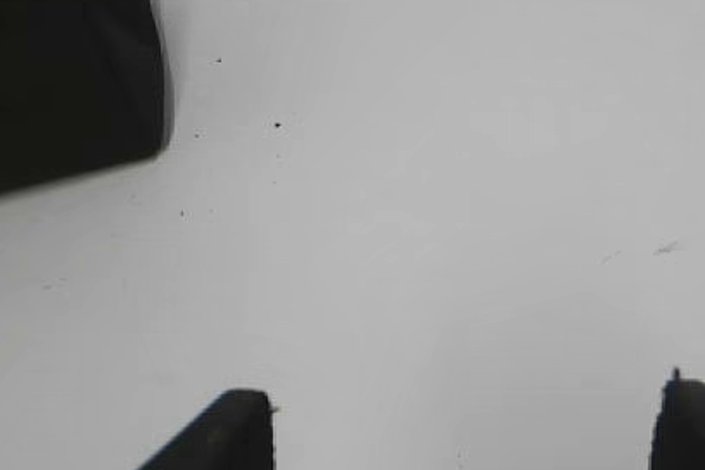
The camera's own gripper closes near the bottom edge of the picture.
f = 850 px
Is the bag @ [23, 30] within a radius of 20 inches around the gripper fingertips?
Answer:
Yes
